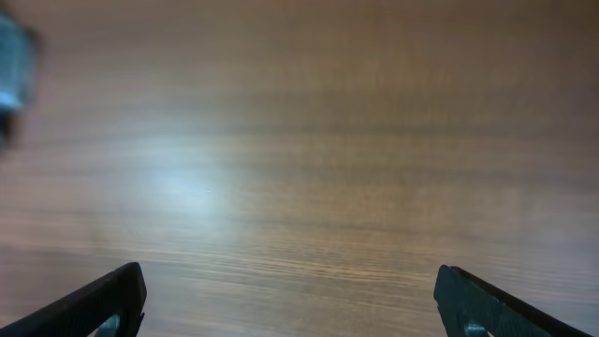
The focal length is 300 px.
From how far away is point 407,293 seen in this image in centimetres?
29.1

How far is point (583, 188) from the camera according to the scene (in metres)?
0.269

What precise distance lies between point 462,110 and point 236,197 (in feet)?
0.833

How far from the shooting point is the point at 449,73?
0.308 metres

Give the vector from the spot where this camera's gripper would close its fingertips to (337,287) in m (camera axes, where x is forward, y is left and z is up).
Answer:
(0.212, -0.041, -0.087)

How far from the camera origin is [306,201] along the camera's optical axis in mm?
325

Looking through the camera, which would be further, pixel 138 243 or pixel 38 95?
pixel 38 95

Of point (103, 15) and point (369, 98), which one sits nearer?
point (369, 98)

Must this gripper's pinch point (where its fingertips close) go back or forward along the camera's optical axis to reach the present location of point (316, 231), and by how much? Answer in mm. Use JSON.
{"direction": "forward", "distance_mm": 224}

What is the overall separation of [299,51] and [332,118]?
8.9cm

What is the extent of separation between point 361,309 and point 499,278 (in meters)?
0.129

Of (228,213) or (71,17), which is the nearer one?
(228,213)

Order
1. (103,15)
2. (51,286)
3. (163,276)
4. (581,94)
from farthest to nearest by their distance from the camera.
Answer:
1. (103,15)
2. (51,286)
3. (163,276)
4. (581,94)

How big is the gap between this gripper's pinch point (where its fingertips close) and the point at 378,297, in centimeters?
23.6

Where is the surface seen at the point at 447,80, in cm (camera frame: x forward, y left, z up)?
(30.7, -15.4, 8.9)

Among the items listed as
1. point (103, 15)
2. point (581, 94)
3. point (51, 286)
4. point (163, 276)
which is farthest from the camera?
point (103, 15)

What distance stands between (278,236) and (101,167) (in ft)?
0.835

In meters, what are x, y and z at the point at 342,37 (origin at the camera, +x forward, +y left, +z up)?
(0.339, -0.051, 0.145)

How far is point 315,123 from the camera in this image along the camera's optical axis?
33.4 cm

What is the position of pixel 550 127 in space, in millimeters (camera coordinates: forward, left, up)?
(281, -238, 37)

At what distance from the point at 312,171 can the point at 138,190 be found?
22.0 cm

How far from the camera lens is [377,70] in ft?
1.066

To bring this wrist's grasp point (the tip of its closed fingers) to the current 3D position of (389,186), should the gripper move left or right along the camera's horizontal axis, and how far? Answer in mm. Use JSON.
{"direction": "right", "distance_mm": 95}

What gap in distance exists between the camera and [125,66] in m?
0.404

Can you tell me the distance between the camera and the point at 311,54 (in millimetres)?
345

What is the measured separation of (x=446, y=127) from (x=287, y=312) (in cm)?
24.8

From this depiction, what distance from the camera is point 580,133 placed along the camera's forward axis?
0.902 feet
